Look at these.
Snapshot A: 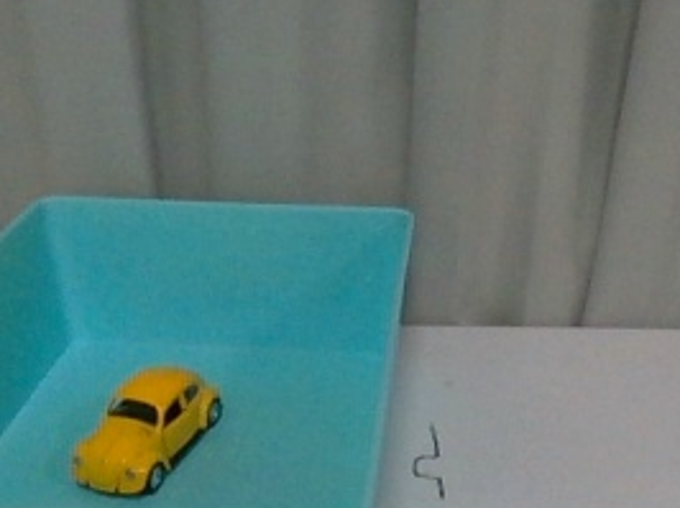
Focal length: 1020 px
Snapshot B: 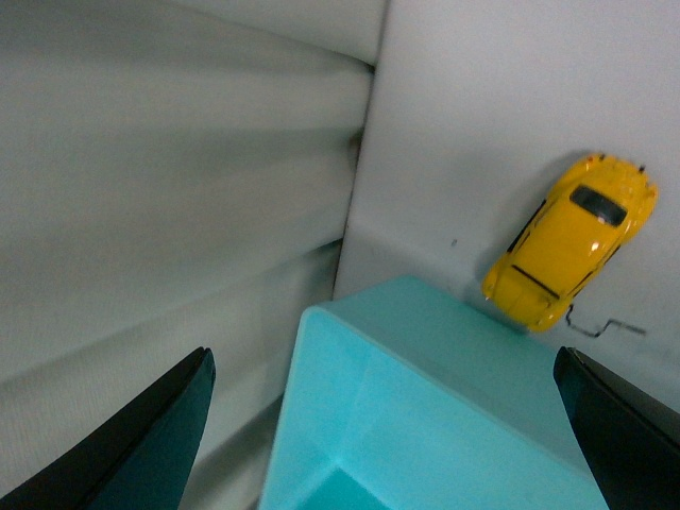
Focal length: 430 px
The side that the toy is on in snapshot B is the right.
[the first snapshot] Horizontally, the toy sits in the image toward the left.
